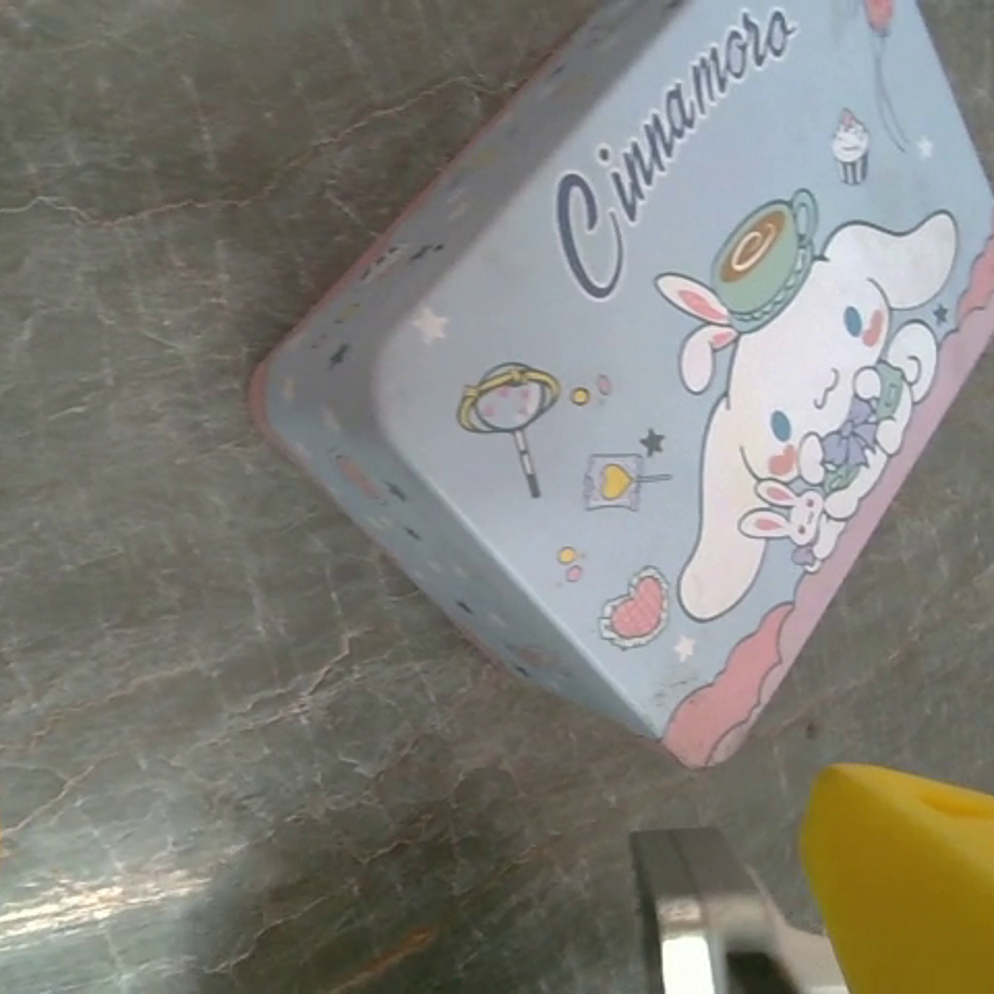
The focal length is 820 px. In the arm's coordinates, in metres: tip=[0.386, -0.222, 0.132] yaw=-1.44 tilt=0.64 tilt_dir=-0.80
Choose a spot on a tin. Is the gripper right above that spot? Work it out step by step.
Tin: pixel (686, 353)
Where the gripper would land: (151, 610)
Gap right in the picture ≈ 0.093 m
Gap up in the picture ≈ 0.056 m
Picture right, in the arm's axes = (cos(yaw), sin(yaw)) = (cos(-1.44), sin(-1.44)) = (0.130, -0.991)
Picture up, in the arm's axes = (-sin(yaw), cos(yaw)) = (0.991, 0.130)
Move = gap right * picture right + gap up * picture up = 0.093 * (0.130, -0.991) + 0.056 * (0.991, 0.130) = (0.068, -0.085) m
Target = tip + move = (0.386, -0.222) + (0.068, -0.085) = (0.454, -0.307) m
Distance to move = sqrt(0.068^2 + (-0.085)^2) = 0.109 m
Lined up (within 0.02 m)? 0.109 >= 0.02, so no
